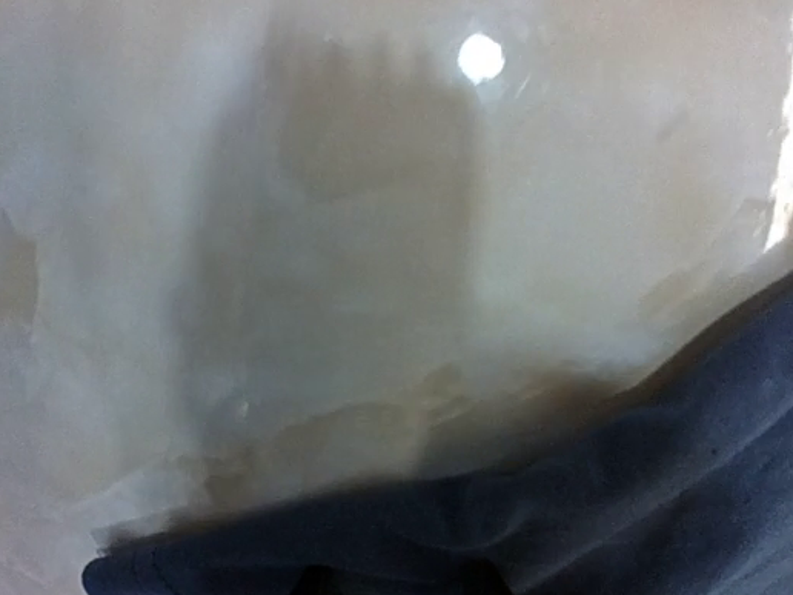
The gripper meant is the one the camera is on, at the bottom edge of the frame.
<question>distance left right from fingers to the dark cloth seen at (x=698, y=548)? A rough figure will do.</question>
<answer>right by 7 cm</answer>
